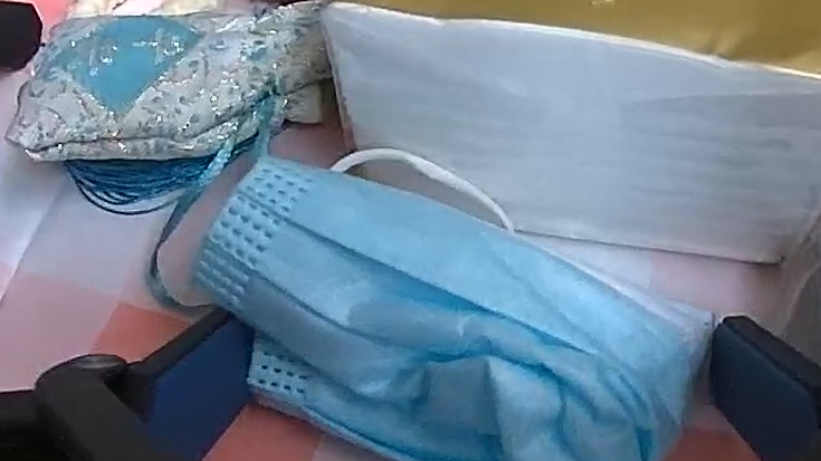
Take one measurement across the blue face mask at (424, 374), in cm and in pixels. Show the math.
Actual span ≈ 4.0 cm
Endpoints: (390, 457), (488, 224)
Span in the image = √((488 − 390)² + (457 − 224)²) = 253 px
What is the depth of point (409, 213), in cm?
12.9
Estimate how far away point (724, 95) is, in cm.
13.4
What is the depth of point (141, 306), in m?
0.168
